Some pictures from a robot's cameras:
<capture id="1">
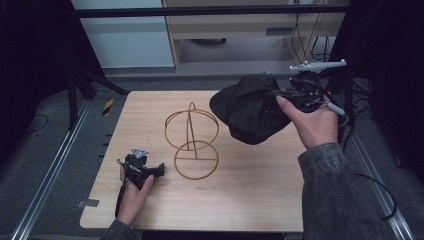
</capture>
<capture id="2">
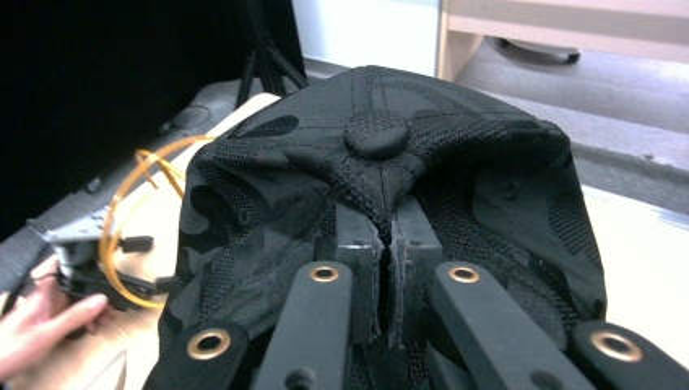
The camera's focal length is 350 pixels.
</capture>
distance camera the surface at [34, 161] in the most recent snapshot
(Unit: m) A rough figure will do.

1.2 m

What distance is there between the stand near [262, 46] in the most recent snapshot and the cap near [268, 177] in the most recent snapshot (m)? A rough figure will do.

1.6 m

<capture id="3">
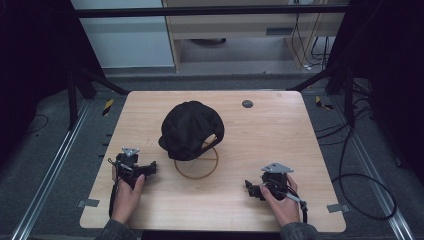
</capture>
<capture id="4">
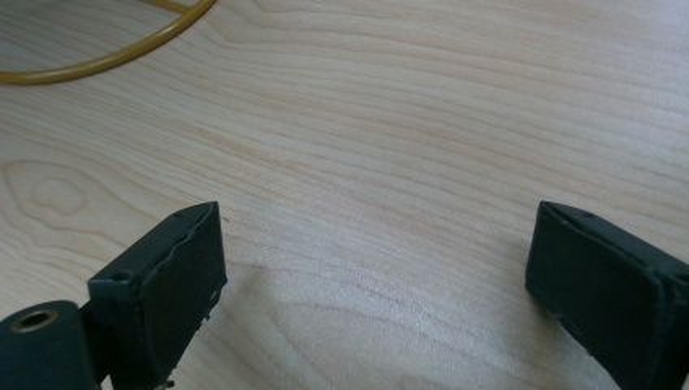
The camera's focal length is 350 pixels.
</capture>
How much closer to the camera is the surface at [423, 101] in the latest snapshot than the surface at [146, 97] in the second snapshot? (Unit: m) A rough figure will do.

1.4 m

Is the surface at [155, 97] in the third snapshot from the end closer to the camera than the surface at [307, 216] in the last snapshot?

No

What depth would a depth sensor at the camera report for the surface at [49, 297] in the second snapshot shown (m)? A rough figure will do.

0.4 m

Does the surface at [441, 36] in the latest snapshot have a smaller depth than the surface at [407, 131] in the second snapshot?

No

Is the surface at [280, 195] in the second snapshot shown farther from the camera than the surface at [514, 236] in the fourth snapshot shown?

Yes

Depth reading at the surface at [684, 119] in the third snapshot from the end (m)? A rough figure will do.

1.4 m

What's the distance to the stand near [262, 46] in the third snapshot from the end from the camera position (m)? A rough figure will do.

1.5 m

